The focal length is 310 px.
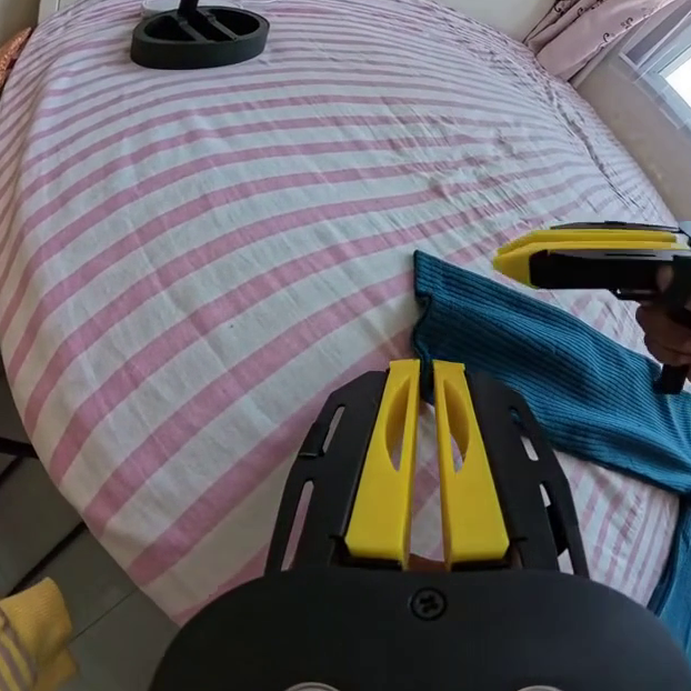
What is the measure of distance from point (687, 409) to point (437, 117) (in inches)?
29.04

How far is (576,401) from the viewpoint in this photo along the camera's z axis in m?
0.286

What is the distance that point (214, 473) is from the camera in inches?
6.61

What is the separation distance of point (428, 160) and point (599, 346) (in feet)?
1.121

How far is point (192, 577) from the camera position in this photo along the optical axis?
14.6 centimetres

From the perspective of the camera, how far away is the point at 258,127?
11.27 inches

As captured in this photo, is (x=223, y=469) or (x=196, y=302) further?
(x=196, y=302)

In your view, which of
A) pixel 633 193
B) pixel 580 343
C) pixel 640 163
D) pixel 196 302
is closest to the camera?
pixel 196 302

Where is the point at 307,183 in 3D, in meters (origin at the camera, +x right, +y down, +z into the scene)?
(-0.041, -0.151, 0.278)

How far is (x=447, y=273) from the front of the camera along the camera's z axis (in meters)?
0.289

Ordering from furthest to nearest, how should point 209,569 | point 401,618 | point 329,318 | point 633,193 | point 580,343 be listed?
point 633,193 > point 580,343 > point 329,318 > point 209,569 > point 401,618

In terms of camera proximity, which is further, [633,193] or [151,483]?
[633,193]

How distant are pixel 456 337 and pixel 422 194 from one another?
187 mm

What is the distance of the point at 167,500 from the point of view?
157 millimetres

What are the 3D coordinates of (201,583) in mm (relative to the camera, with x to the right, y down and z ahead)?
(-94, 136, 146)

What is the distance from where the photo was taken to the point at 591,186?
23.28 inches

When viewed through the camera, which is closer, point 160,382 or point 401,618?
point 401,618

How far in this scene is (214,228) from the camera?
22.6 centimetres

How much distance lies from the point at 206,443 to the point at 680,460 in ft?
2.132

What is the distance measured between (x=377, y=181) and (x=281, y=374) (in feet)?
0.788

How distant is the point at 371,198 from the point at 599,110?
2403 mm

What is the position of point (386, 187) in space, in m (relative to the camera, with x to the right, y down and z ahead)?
(0.038, -0.174, 0.320)

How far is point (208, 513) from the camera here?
15.9 cm
